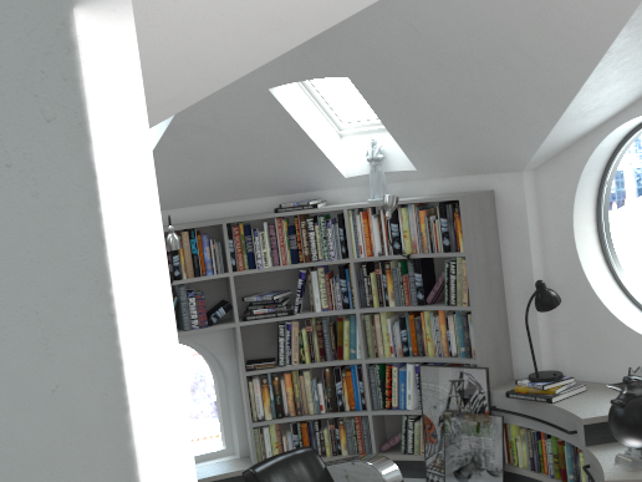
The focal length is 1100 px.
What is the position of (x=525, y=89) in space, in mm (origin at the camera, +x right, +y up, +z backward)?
(1185, 878, -6394)

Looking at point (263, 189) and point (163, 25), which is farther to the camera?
point (263, 189)

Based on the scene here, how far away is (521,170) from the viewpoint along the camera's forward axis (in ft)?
24.7

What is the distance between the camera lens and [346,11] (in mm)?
4054

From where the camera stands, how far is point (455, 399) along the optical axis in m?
7.76

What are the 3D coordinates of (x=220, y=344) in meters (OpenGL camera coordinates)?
(-0.78, -0.80, -8.53)

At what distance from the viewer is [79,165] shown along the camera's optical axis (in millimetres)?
2553

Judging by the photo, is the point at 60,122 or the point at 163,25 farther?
the point at 163,25

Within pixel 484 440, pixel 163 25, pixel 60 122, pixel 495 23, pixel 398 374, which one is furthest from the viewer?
pixel 398 374

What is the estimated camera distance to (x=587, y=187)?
24.5 ft

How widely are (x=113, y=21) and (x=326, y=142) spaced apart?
17.8ft

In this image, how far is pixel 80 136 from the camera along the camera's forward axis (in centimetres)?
255

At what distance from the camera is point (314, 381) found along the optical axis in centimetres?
827

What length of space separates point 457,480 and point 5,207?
5.80 m

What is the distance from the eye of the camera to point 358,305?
8.13 metres

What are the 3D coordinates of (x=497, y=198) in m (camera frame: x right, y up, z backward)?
(1.24, 0.30, -7.76)

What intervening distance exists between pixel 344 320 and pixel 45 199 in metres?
5.82

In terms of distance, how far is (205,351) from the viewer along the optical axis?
8.63 metres

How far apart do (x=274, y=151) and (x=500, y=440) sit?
101 inches

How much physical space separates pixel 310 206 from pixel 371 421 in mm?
1665

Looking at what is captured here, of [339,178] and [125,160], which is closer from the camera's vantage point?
[125,160]

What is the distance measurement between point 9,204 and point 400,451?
20.3 feet

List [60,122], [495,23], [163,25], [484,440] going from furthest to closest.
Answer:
[484,440]
[495,23]
[163,25]
[60,122]
